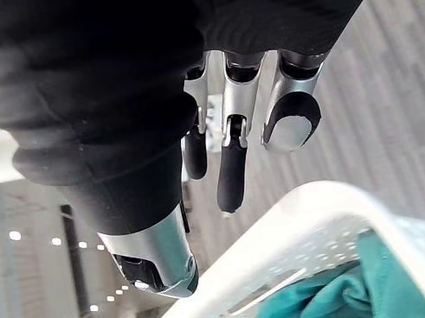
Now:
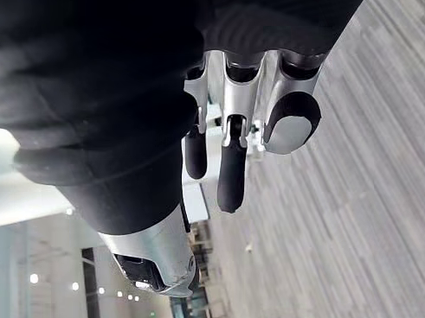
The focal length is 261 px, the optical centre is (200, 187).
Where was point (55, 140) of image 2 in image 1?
on the gripper
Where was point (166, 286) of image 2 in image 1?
on the gripper
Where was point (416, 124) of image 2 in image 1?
[370, 147]
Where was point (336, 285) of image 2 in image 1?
hidden
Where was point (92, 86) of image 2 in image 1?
on the gripper
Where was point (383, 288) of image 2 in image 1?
hidden
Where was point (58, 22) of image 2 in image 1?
on the gripper
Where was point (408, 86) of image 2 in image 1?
[369, 115]
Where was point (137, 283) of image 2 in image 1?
on the gripper
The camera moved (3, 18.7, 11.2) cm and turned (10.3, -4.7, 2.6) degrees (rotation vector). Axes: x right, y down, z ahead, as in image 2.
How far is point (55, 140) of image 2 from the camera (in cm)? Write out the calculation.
Same point in image 1: it moves with the camera, so can't triangulate
Estimated depth ≈ 4.9 cm
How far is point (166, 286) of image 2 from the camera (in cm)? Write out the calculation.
Same point in image 1: it moves with the camera, so can't triangulate
Estimated depth ≈ 9.0 cm
